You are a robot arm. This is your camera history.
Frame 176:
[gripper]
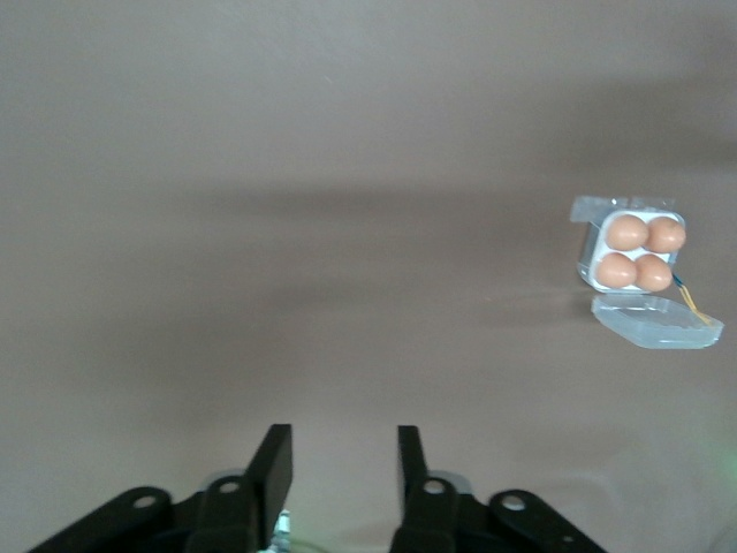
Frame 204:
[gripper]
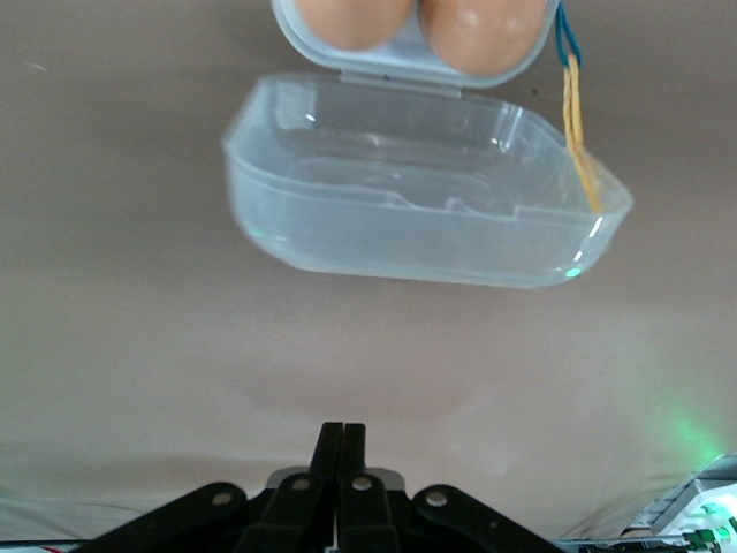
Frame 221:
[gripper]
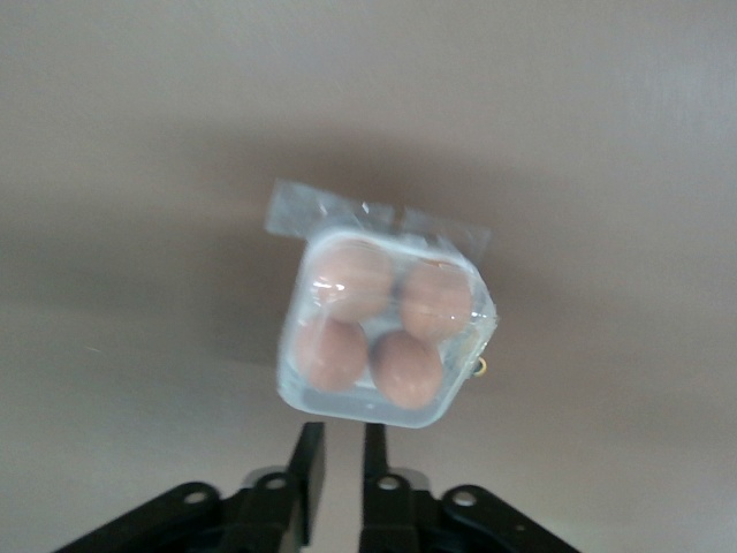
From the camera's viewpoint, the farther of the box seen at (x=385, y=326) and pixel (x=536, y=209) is pixel (x=536, y=209).
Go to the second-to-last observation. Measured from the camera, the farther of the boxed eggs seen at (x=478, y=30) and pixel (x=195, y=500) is the boxed eggs seen at (x=478, y=30).
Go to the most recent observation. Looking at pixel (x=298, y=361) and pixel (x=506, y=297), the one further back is pixel (x=506, y=297).
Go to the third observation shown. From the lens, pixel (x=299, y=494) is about 0.118 metres away.
